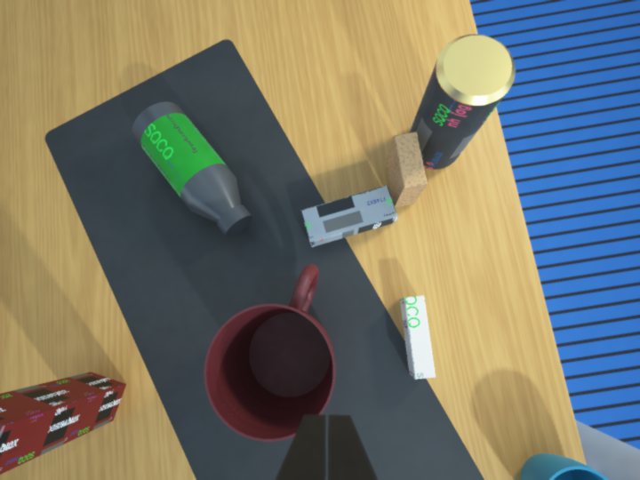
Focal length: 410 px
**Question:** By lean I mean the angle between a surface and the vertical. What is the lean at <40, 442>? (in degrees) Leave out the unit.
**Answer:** 0

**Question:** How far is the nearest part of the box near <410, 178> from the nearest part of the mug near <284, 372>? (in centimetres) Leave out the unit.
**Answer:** 9.6

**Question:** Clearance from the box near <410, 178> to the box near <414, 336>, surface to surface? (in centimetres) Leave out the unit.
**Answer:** 8.7

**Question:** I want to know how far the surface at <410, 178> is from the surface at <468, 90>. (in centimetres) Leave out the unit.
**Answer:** 8.4

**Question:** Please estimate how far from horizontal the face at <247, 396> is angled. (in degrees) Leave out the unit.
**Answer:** 87

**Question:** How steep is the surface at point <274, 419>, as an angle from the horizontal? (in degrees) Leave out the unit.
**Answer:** 88

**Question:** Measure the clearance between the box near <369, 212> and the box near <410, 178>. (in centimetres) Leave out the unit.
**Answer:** 0.4

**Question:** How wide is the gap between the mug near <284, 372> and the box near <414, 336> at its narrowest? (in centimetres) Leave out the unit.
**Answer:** 6.6

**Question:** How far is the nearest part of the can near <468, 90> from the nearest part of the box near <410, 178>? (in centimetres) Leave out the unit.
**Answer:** 0.5

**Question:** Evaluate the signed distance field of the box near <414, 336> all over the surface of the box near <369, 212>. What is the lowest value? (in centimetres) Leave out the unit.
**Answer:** 7.0

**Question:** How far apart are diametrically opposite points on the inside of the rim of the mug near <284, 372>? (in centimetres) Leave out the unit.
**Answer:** 8.4

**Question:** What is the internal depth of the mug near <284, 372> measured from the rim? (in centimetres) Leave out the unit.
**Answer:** 10.7

